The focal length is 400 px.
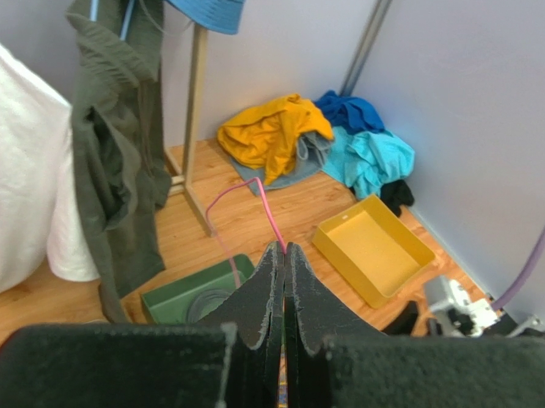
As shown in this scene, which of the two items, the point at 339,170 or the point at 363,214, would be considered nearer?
the point at 363,214

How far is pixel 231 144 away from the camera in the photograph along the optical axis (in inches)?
36.54

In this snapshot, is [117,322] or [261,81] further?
[261,81]

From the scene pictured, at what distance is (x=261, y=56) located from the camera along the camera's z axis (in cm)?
88.5

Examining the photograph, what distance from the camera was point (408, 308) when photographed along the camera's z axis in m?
0.414

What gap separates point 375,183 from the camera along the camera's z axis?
3.120 feet

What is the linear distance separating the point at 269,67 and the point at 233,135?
180mm

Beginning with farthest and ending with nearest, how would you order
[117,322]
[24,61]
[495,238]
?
[495,238], [24,61], [117,322]

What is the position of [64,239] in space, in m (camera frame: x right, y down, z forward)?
(-0.241, 0.041, 0.466)

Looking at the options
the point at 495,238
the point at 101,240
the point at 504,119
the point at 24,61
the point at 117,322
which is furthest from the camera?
the point at 495,238

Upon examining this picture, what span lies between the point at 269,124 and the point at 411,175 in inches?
15.83

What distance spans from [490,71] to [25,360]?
92.5 centimetres

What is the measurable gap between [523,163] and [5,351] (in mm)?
919

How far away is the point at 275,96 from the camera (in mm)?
1005

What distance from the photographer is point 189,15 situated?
528mm

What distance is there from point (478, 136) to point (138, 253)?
0.739 metres

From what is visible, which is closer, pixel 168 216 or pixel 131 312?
pixel 131 312

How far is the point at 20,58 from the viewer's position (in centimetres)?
64.7

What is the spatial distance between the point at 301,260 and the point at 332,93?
1049mm

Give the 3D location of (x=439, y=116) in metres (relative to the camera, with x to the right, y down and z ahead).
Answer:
(0.390, -0.205, 0.907)

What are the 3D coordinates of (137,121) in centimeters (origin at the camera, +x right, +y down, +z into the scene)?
(-20.1, -12.4, 59.8)

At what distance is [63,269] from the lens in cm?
49.3

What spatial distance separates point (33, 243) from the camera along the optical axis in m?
0.535
